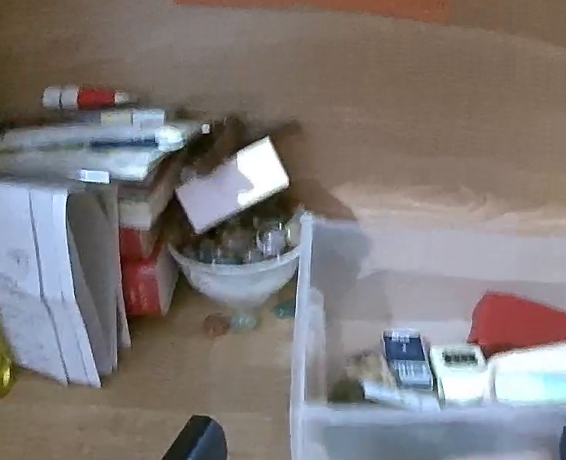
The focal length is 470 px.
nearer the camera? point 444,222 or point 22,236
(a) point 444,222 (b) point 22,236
(b)
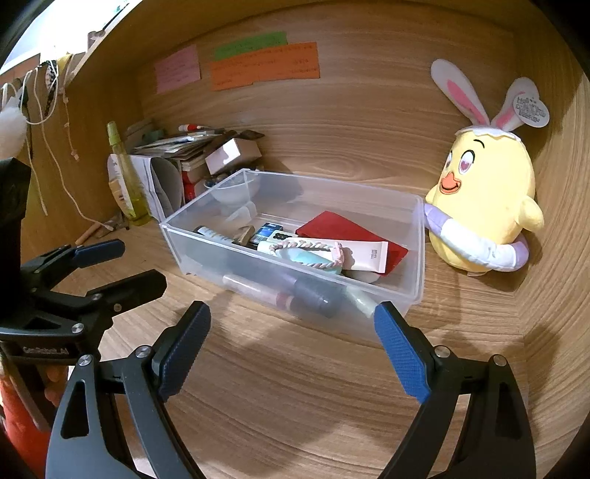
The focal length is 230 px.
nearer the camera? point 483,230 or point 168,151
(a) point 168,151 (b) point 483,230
(b)
